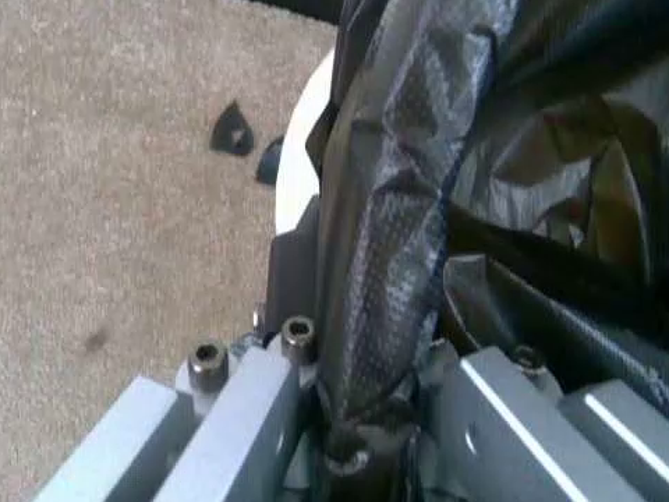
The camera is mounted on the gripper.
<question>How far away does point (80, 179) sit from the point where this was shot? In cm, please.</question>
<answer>40.3 cm</answer>
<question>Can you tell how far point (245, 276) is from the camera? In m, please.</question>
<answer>0.452 m</answer>
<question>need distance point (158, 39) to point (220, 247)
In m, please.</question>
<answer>0.183 m</answer>
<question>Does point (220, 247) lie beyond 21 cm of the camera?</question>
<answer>Yes</answer>
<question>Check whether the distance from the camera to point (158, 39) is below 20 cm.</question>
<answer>No</answer>
